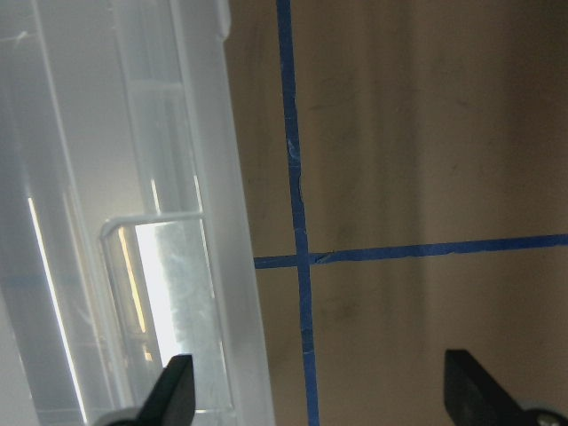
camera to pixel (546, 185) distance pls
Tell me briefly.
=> The range from the camera to pixel (546, 185) is 32.6 centimetres.
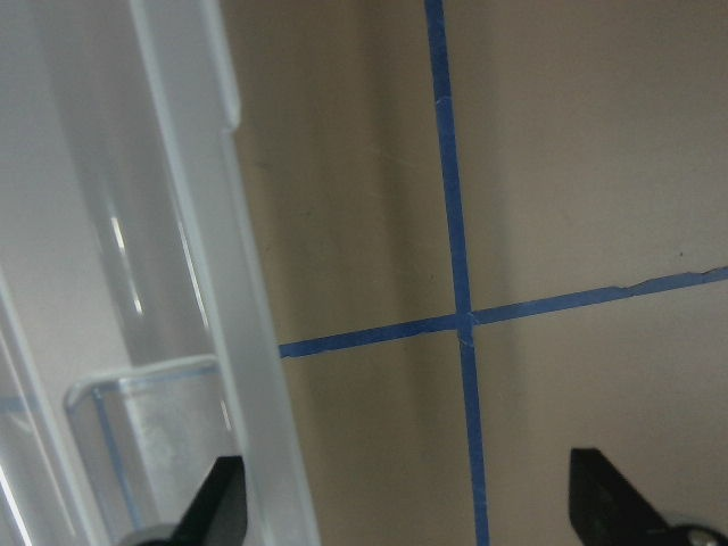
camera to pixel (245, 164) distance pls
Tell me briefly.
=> The range from the camera to pixel (245, 164) is 29.9 centimetres.
